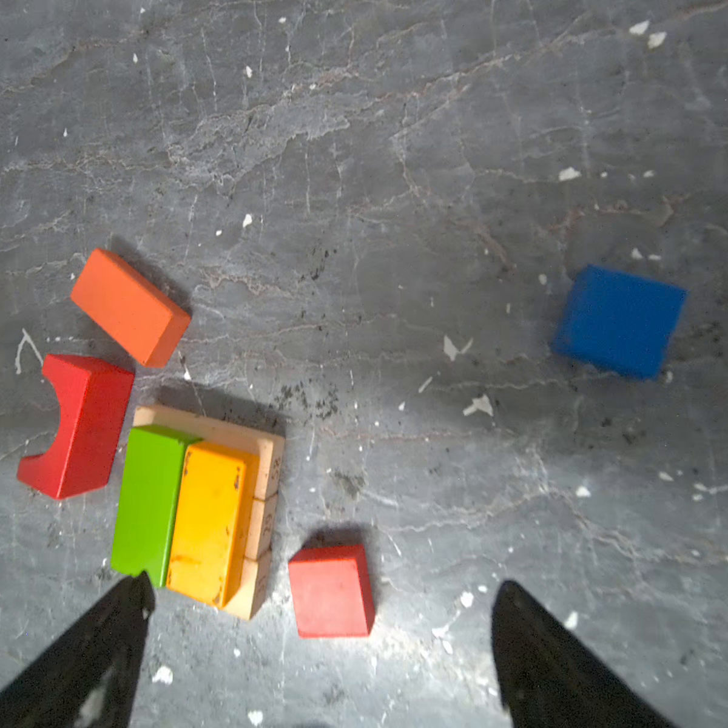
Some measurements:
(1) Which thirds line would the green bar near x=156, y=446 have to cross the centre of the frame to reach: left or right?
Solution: Right
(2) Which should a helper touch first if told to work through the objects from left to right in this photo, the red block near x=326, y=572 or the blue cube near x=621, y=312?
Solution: The red block
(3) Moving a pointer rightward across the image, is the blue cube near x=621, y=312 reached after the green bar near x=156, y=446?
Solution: Yes
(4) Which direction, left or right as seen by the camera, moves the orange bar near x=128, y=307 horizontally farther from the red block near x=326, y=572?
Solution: Left
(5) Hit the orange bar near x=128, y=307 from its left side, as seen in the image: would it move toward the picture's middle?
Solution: Yes
